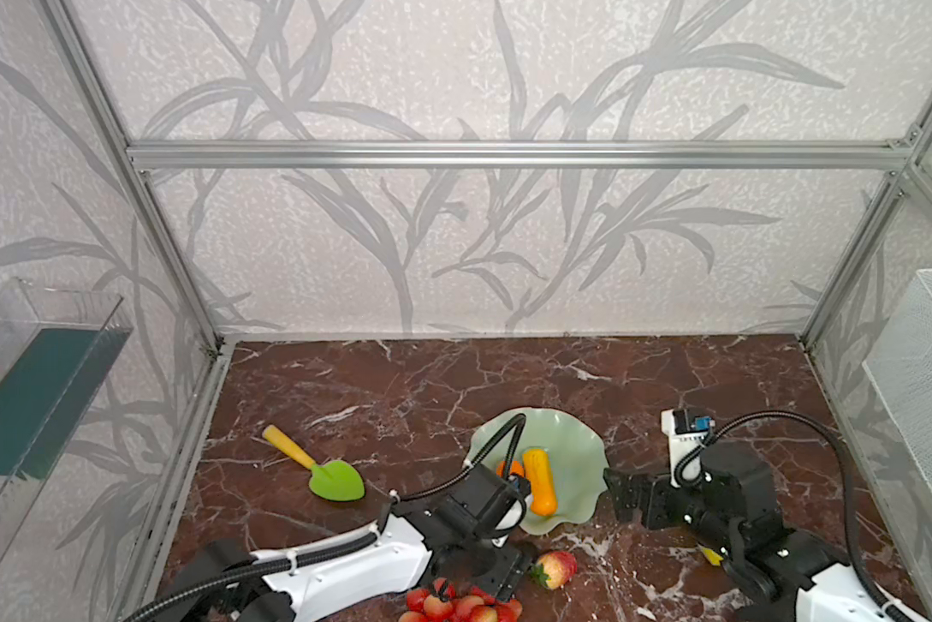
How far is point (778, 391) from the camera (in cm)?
116.5
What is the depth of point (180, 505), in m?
1.022
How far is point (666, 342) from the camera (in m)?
1.248
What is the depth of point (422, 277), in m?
1.173
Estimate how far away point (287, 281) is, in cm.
116.9
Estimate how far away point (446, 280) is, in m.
1.184
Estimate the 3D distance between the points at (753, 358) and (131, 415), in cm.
111.0
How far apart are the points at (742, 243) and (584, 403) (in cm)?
40.0
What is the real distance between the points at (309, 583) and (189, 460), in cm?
69.5
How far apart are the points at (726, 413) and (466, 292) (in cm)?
52.5
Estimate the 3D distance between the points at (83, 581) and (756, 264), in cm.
121.1
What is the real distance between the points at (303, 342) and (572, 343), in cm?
53.0
